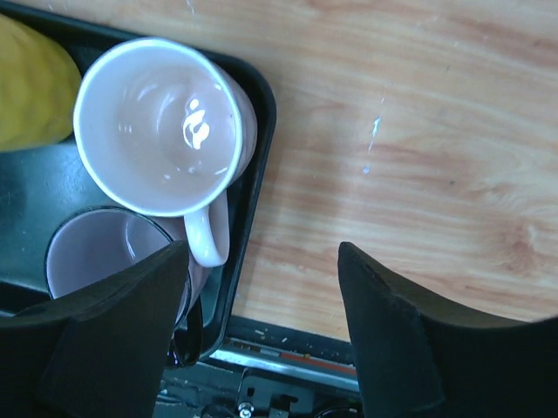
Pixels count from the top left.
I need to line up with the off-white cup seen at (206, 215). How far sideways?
3.2 cm left, more or less.

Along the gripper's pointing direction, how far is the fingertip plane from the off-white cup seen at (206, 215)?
Roughly 3.6 cm.

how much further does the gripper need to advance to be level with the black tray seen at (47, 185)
Still 10.9 cm.

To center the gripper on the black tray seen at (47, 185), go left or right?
Left.

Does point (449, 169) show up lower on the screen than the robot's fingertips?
No.

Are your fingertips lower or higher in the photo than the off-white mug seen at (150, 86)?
The fingertips are lower in the photo.

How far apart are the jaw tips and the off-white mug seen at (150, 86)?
approx 12.0 cm

